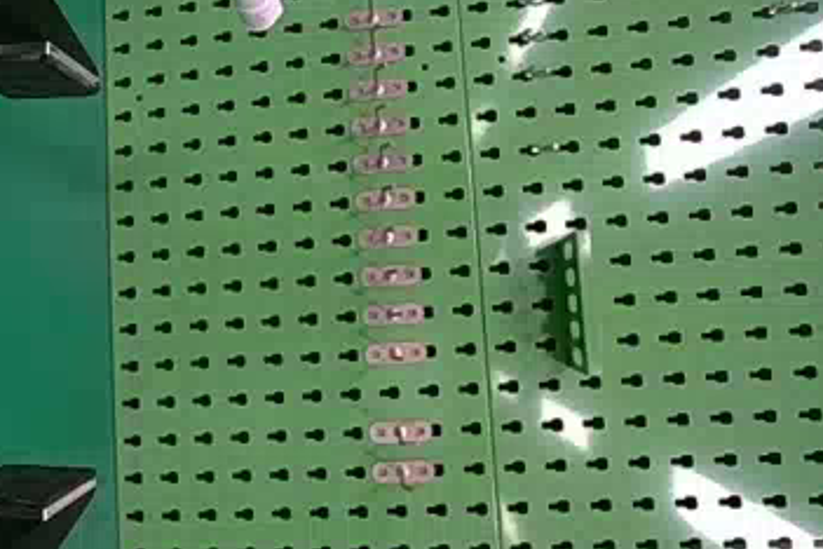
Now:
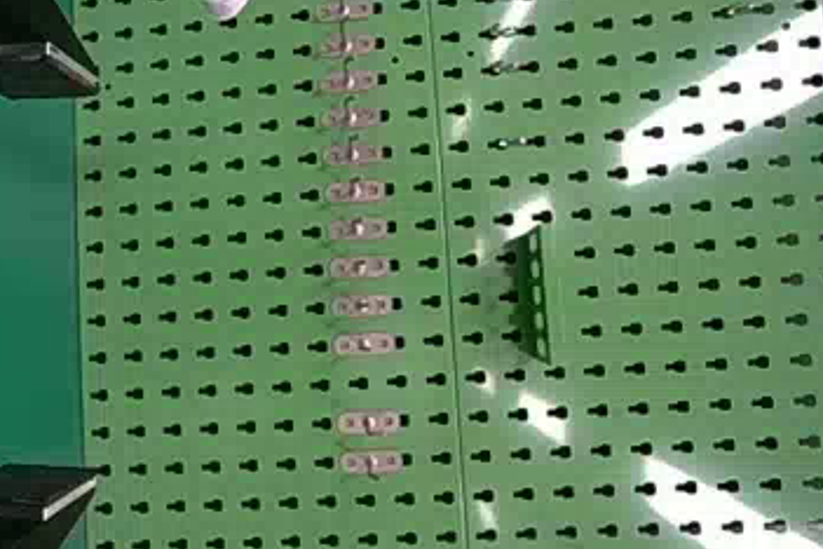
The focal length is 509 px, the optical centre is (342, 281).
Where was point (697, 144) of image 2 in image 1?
[737, 147]
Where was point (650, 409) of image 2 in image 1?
[691, 420]
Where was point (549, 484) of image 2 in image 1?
[586, 497]
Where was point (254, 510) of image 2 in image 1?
[284, 519]
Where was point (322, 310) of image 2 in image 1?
[352, 320]
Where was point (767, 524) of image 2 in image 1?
[818, 541]
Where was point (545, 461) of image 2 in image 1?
[581, 472]
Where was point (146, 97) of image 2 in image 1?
[175, 106]
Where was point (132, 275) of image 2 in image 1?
[163, 284]
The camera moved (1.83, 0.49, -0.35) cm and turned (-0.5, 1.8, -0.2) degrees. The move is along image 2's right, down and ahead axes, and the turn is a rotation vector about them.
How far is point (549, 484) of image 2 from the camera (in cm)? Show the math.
Same point in image 1: (586, 497)
Lens distortion: small
Without the rotation = (586, 497) rotated by (0.5, -1.8, 0.2) degrees = (565, 490)
Shift in x = 565 - 549 = 16 px
Pixels from centre = 565 - 342 = 223 px
Depth = (focal length · move right - pixels from centre · move ahead) / shift = (509 · 1.83 - 223 · (-0.35)) / 16 = (931.47 - (-78.05)) / 16 = 1009.52 / 16 = 63.1 cm
